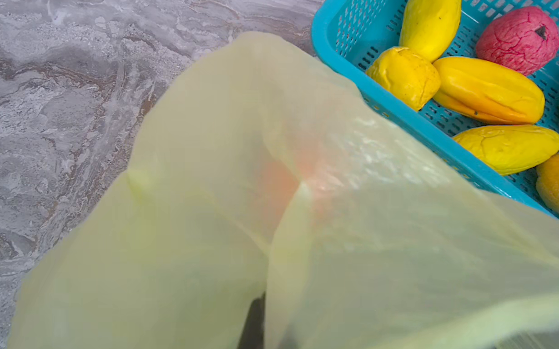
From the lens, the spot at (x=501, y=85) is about 0.312 m away.
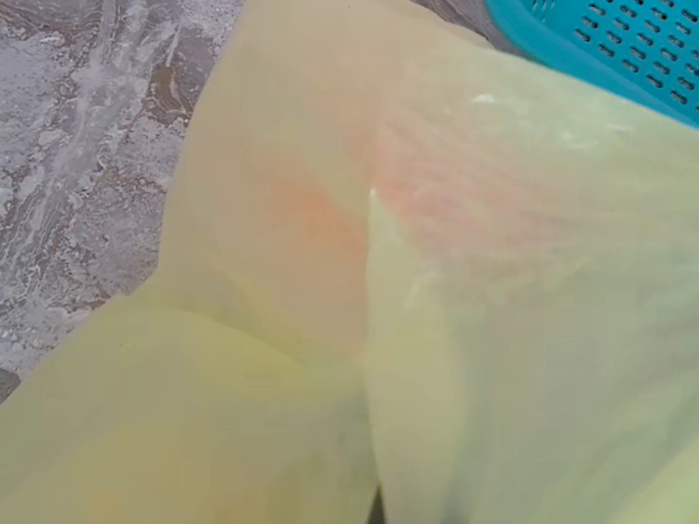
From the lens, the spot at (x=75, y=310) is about 0.326 m away.
